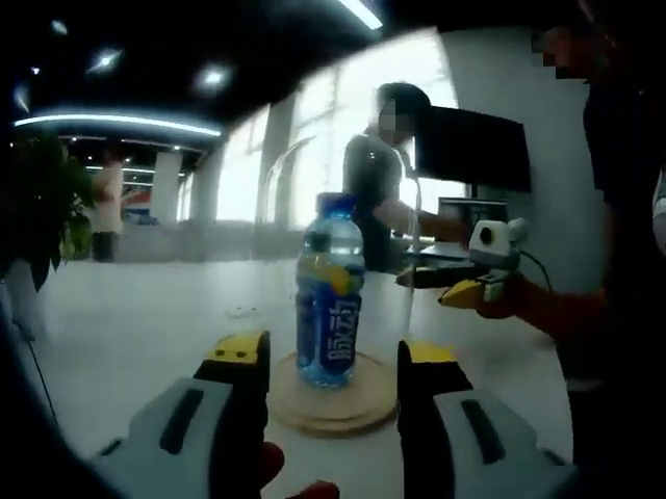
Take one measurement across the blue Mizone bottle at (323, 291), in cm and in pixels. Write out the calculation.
True size ≈ 6.1 cm
Edges: (297, 291), (360, 291)
Size in the image = 360 - 297 = 63 px
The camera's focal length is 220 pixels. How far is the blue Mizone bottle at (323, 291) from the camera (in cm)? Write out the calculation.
Depth = focal length × true size / size in the image = 220 × 6.1 / 63 = 21.3 cm
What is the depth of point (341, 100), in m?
1.792
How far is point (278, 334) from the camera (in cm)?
36.3
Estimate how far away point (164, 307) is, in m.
0.370
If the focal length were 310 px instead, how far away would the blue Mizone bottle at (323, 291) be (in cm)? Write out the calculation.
Depth = focal length × true size / size in the image = 310 × 6.1 / 63 = 30.0 cm
